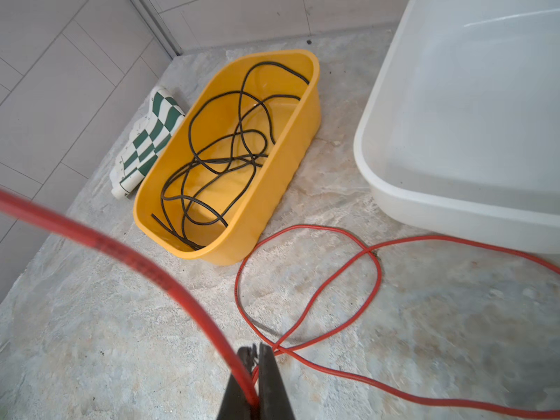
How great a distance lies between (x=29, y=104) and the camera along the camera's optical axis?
44.2cm

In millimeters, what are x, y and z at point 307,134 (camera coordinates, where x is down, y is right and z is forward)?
(-75, 27, 265)

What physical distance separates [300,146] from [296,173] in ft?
0.104

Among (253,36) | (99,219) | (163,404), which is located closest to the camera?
(163,404)

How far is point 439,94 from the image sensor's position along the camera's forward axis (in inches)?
10.11

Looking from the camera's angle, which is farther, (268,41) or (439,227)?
(268,41)

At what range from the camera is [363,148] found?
0.191m

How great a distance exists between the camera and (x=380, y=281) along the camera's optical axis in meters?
0.200

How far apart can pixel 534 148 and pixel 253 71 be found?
0.283 m

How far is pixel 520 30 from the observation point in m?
0.253

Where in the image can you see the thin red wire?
(441, 237)

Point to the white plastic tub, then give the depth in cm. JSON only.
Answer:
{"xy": [478, 233], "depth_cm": 16.8}

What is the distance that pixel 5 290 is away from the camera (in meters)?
0.463

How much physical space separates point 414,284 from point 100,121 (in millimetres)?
692

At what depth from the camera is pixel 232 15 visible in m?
0.474

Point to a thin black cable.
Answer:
(239,120)

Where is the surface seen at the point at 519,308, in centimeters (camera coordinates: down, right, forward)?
(6.0, 15.4, 16.6)

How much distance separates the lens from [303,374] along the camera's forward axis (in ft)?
0.616

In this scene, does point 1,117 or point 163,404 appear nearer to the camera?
point 163,404

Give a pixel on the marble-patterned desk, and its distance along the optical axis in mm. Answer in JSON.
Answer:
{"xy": [114, 345], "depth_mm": 268}

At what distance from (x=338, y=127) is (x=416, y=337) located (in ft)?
0.694

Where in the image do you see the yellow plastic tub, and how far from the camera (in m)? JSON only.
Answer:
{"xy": [281, 181], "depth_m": 0.251}
